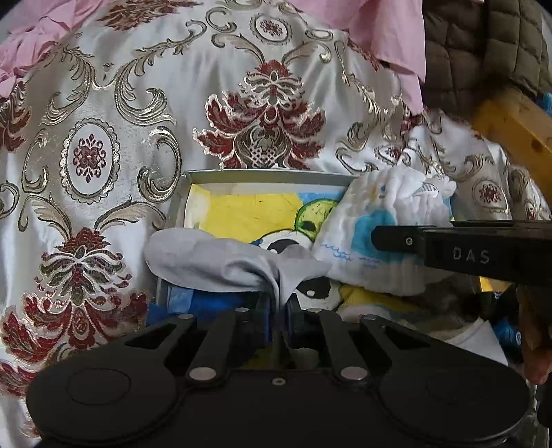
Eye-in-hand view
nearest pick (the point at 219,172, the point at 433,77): point at 219,172
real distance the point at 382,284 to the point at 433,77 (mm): 549
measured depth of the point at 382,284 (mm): 176
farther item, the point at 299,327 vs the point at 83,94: point at 83,94
